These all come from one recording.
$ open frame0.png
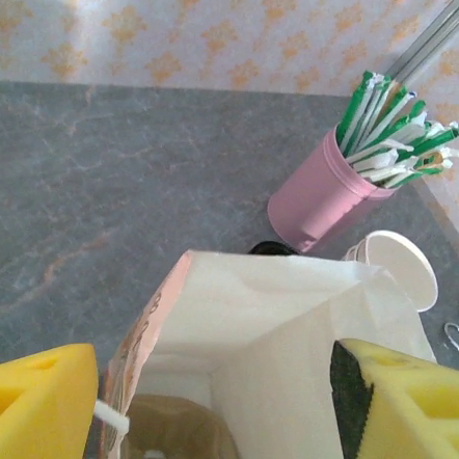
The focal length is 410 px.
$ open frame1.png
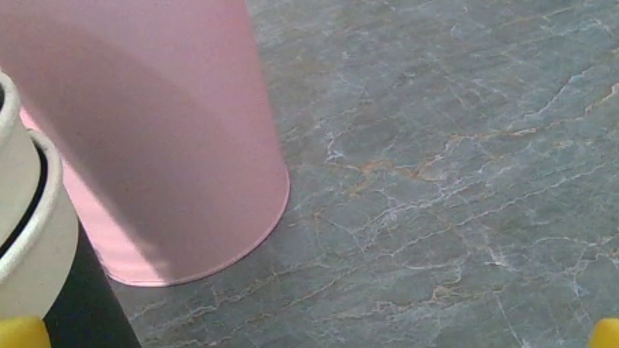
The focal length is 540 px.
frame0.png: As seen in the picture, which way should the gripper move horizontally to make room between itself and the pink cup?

Left

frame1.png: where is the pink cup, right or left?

Left

